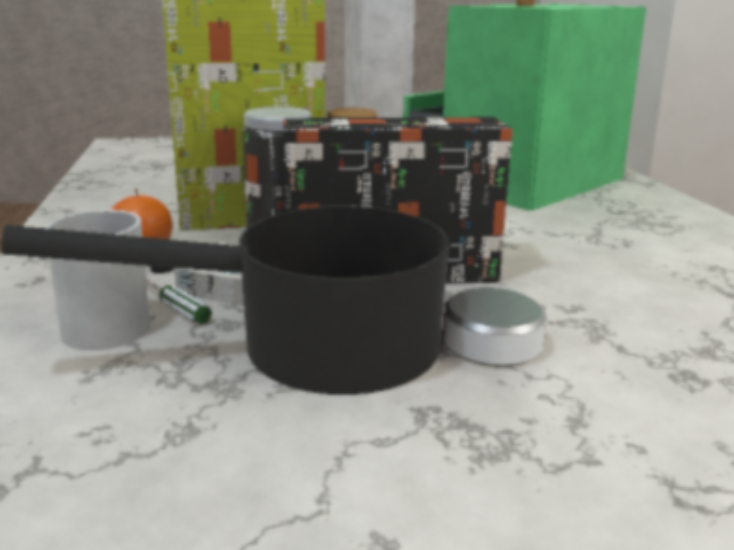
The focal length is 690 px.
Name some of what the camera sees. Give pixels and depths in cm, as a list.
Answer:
- box (233,77): 78.5 cm
- screwdriver (183,302): 62.4 cm
- pot (300,310): 49.8 cm

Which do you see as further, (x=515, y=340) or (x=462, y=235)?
(x=462, y=235)

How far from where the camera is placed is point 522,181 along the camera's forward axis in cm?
93.3

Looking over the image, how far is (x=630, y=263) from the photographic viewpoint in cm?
76.9

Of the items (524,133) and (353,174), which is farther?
(524,133)

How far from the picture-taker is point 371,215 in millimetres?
635

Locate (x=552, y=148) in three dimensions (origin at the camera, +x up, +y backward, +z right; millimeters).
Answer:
(173, -928, 253)

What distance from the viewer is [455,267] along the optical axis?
2.306 feet

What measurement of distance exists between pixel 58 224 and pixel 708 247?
0.711 metres

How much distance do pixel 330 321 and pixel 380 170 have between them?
21.0 centimetres

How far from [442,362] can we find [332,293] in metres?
0.131

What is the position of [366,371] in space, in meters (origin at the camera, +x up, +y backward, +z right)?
(-0.071, -0.516, -0.001)

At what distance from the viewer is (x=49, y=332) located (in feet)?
1.979

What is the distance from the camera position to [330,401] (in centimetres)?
51.5

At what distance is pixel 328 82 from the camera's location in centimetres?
287.6

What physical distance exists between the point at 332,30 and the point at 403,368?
251.4 centimetres

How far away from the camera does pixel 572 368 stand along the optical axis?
56.3 centimetres
